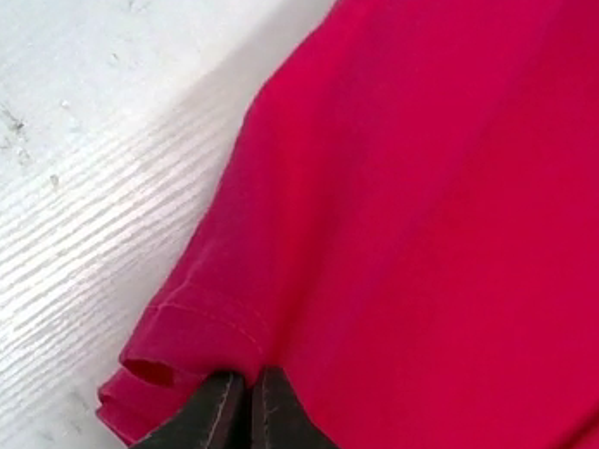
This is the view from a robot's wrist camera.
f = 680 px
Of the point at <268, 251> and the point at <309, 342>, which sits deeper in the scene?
point at <309, 342>
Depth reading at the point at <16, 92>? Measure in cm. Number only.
23.0
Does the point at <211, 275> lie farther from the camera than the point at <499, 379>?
Nope
